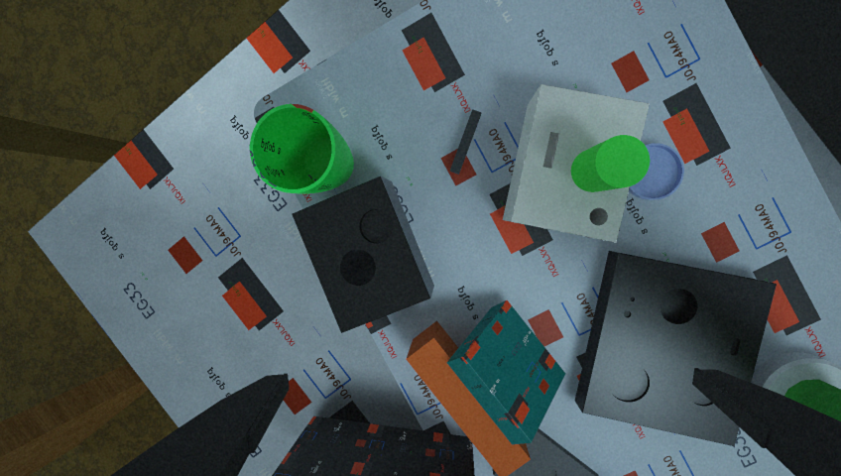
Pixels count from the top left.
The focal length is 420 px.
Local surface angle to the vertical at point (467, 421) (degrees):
90 degrees
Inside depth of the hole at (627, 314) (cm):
0.3 cm
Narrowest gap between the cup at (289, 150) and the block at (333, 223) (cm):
0.8 cm
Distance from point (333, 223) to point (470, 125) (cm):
15.9 cm
